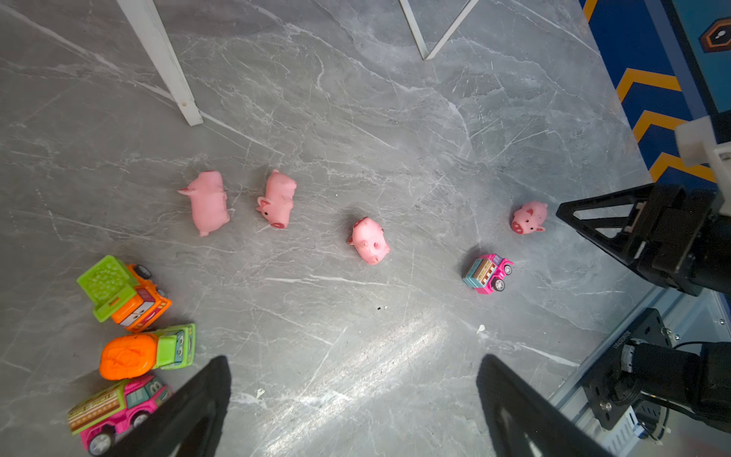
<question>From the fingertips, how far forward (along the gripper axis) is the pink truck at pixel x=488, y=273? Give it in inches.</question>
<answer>6.7 inches</answer>
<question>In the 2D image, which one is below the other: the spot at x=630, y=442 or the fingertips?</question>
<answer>the spot at x=630, y=442</answer>
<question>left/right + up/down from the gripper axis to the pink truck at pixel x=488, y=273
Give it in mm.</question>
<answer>right by 152 millimetres; down by 88 millimetres</answer>
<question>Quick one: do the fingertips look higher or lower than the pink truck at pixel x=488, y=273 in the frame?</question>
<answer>lower</answer>
